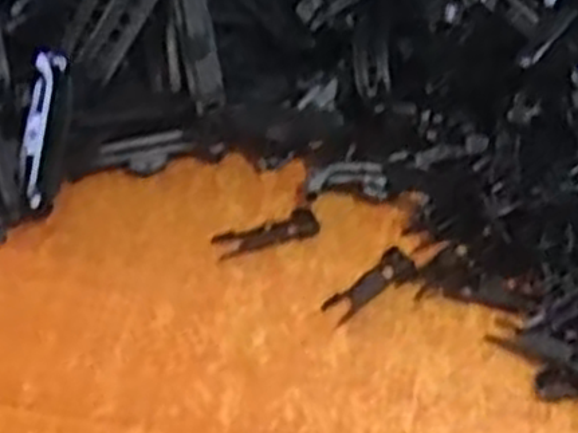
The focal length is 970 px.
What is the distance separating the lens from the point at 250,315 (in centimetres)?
46.6

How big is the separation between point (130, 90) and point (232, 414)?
179 mm

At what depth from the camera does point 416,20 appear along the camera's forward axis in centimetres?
53.1

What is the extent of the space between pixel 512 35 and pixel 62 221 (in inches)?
9.86

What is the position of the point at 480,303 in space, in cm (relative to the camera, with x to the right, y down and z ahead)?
(9.5, 4.3, 48.5)

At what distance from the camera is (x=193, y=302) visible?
1.533ft

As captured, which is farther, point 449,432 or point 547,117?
point 547,117

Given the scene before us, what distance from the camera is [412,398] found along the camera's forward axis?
0.447 meters

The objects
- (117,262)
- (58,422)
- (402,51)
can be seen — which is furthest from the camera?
(402,51)

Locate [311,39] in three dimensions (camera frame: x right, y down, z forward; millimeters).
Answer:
(12, -96, 531)

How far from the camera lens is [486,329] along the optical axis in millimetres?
473

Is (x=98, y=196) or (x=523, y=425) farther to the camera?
(x=98, y=196)

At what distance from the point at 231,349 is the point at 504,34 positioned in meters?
0.217

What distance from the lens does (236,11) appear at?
0.518m

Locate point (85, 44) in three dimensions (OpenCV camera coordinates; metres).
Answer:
(-0.105, -0.088, 0.497)

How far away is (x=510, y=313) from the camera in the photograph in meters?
0.478

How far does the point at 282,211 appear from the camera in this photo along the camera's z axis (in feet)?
1.660

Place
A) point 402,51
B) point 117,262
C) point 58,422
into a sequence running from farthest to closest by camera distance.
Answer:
point 402,51, point 117,262, point 58,422

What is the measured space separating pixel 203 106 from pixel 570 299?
20.4cm

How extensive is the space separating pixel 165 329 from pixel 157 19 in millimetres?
161

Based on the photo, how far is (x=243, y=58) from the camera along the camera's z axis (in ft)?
1.702

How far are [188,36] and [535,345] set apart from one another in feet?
0.752

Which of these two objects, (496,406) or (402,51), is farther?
(402,51)
